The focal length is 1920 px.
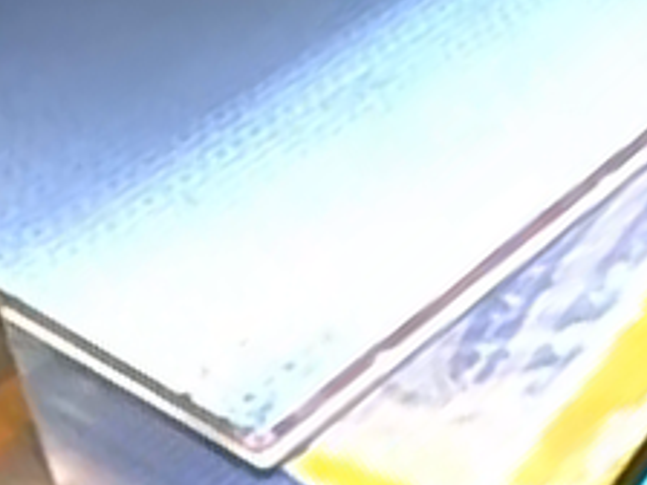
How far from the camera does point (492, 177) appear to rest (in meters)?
0.77

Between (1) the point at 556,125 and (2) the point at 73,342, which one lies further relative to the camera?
(1) the point at 556,125

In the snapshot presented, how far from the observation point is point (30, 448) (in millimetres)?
616

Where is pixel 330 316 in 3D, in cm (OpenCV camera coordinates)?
(0.3, 2.7, 70.7)

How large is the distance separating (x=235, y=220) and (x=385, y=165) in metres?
0.07

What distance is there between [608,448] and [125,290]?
0.670 ft

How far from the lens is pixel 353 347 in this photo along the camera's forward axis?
0.69 metres

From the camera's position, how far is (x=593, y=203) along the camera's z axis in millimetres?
742

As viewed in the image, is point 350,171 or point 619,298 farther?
point 350,171

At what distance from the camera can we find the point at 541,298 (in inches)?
27.75

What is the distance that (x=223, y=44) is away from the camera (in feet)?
2.92

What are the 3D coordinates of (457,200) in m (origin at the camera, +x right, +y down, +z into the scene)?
(0.053, -0.017, 0.764)

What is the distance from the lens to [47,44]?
0.90m

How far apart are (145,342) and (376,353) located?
0.288 ft

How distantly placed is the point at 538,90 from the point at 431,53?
0.06m

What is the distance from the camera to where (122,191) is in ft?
2.61

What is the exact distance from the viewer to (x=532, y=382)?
2.202ft

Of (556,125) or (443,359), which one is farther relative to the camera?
(556,125)

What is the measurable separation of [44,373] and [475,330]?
6.21 inches

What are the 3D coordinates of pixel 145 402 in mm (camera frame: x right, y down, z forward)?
(-63, 57, 689)

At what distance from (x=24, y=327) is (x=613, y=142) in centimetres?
24.3

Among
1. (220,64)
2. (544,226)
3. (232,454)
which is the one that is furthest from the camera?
(220,64)

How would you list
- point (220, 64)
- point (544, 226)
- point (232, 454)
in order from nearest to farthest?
point (232, 454)
point (544, 226)
point (220, 64)
